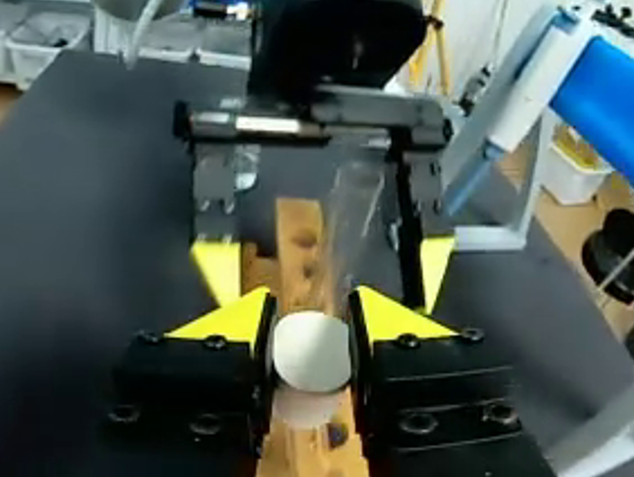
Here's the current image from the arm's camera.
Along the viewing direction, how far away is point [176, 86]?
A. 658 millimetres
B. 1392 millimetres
A.
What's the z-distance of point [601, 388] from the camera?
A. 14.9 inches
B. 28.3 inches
A.
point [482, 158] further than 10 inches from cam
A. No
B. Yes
B.
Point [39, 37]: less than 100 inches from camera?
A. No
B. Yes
B.
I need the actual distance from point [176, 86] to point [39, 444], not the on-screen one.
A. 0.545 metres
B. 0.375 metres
A.
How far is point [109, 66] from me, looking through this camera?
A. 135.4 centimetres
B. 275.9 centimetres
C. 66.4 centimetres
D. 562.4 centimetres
C.
